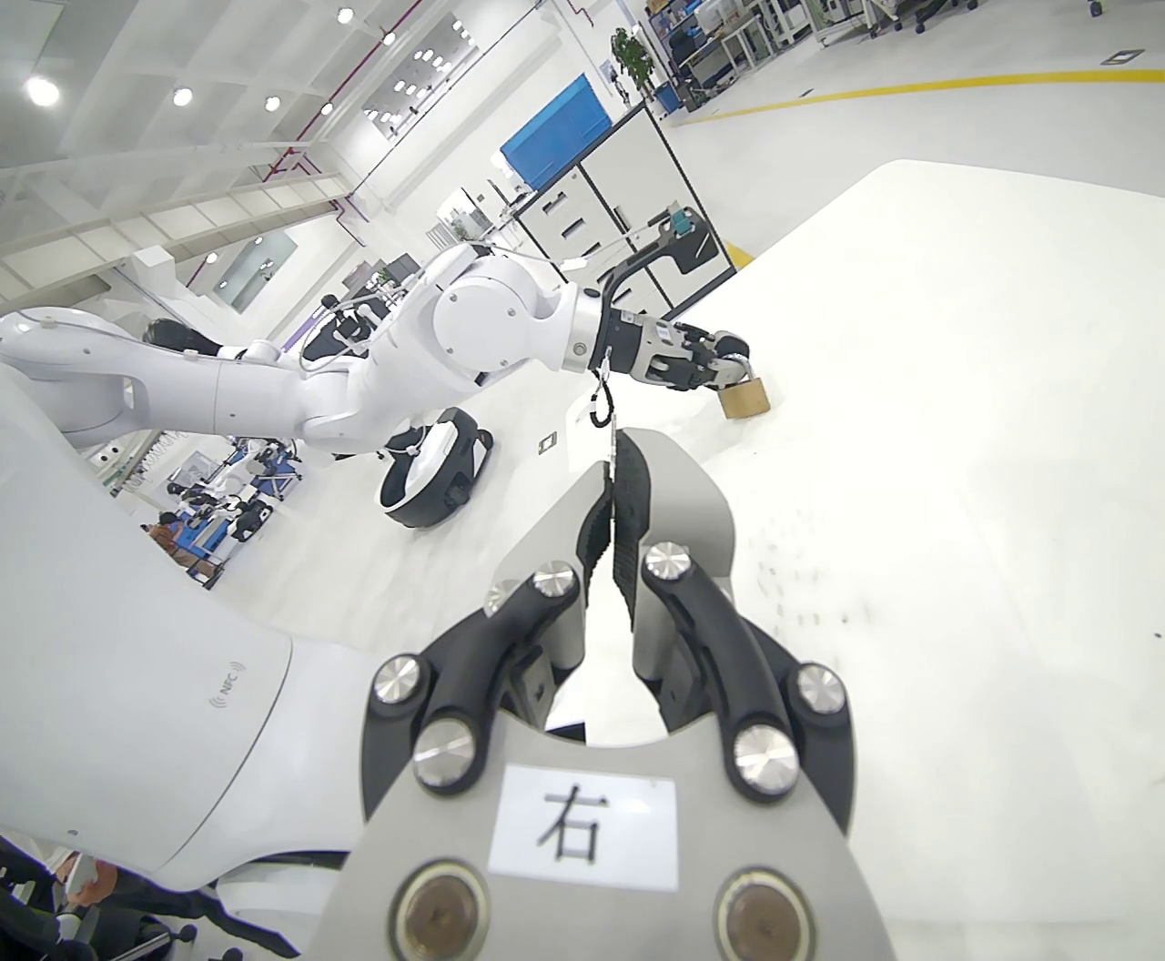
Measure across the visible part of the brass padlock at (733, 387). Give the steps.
Actual size: about 4.1 cm
Endpoints: (718, 392), (760, 380)
Size in the image = sqrt((760 - 718)^2 + (392 - 380)^2) = 44 px
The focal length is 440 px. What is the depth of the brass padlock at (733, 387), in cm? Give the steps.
Distance from the camera = focal length * actual size / size in the image = 440 * 4.1 / 44 = 41.0 cm
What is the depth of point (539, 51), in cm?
513.1
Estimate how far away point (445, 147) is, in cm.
534.4
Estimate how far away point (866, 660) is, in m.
0.248
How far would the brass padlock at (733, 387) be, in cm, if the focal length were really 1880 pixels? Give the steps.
Distance from the camera = focal length * actual size / size in the image = 1880 * 4.1 / 44 = 175.2 cm
